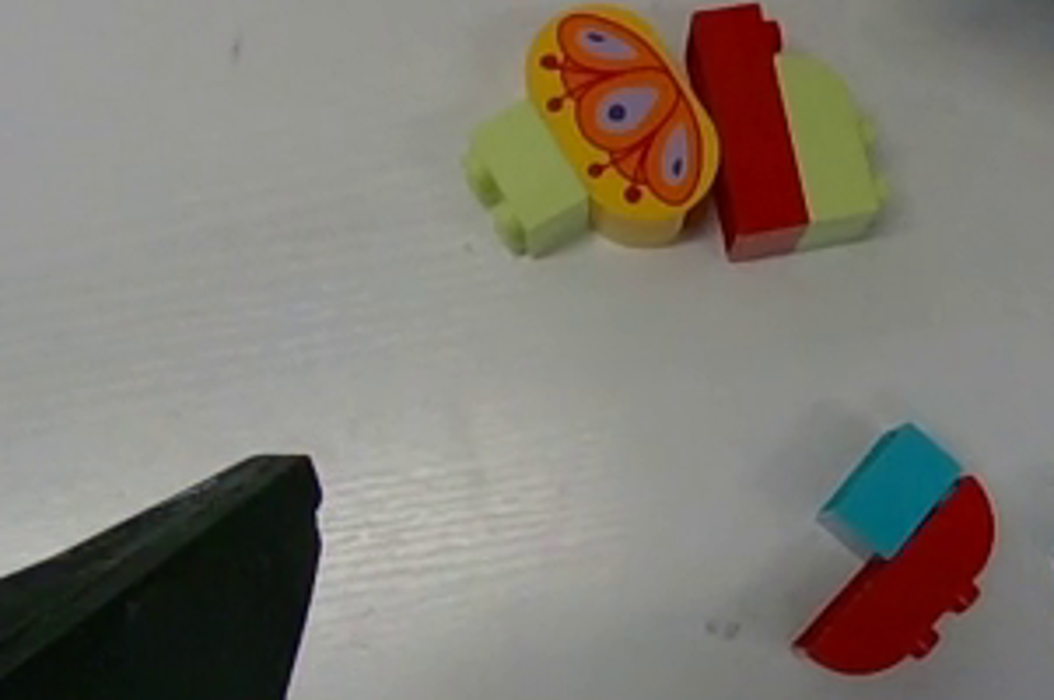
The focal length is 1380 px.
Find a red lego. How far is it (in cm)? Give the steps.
Location: (880, 621)
Edge pixels: (836, 670), (992, 514)
Span in pixels = √((992 − 836)² + (670 − 514)²) = 221 px
Actual span ≈ 5.7 cm
Distance from the camera = focal length × actual span ÷ span in pixels = 1380 × 5.7 ÷ 221 = 35.6 cm
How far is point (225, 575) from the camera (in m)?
0.125
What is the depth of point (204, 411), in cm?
37.0
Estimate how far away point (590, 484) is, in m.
0.377
